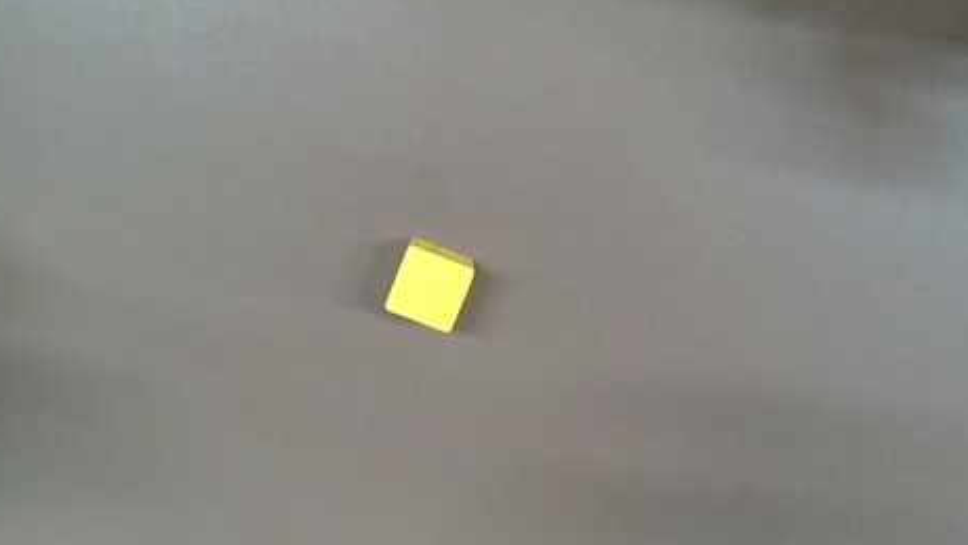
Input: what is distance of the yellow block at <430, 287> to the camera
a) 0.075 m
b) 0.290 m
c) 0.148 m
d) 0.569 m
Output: d) 0.569 m
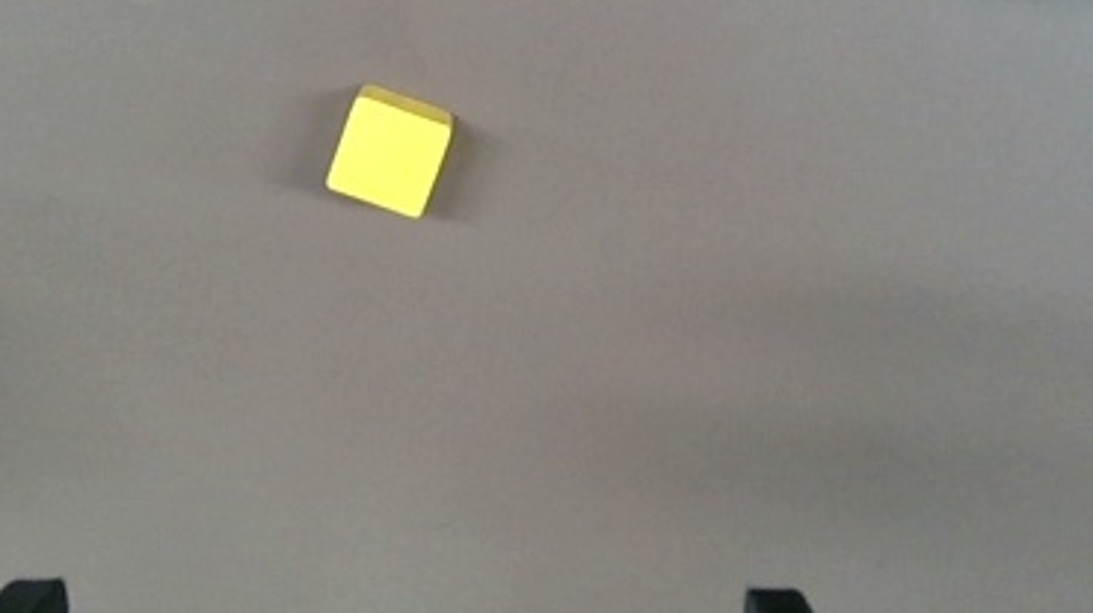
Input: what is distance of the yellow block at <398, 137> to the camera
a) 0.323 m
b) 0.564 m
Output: b) 0.564 m
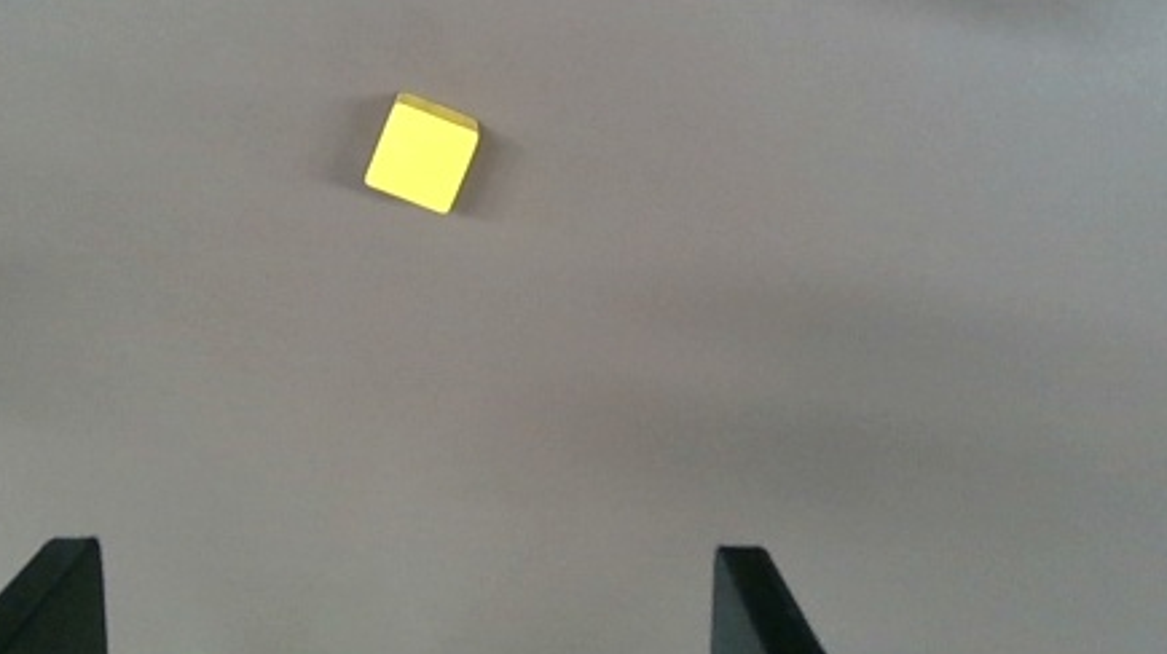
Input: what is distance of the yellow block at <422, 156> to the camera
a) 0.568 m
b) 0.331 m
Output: a) 0.568 m
